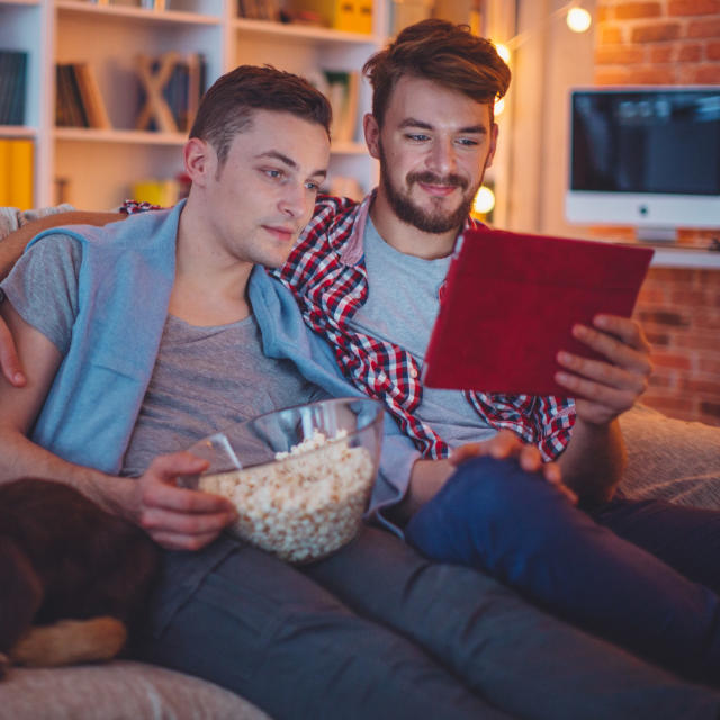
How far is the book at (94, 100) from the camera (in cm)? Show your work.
Edges: (80, 62), (102, 129)
Actual span: about 24.6 cm
Apparent span = sqrt((102 - 80)^2 + (129 - 62)^2) = 71 px
Focal length: about 1050 px
Distance from the camera = focal length * actual span / apparent span = 1050 * 24.6 / 71 = 363.8 cm
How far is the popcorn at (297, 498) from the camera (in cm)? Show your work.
Edges: (198, 487), (373, 462)
Actual span: about 21.4 cm
Apparent span = sqrt((373 - 198)^2 + (487 - 462)^2) = 177 px
Distance from the camera = focal length * actual span / apparent span = 1050 * 21.4 / 177 = 126.9 cm
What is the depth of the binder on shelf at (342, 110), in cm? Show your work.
Edges: (338, 70), (351, 142)
Actual span: about 29.5 cm
Apparent span = sqrt((351 - 338)^2 + (142 - 70)^2) = 73 px
Distance from the camera = focal length * actual span / apparent span = 1050 * 29.5 / 73 = 424.3 cm
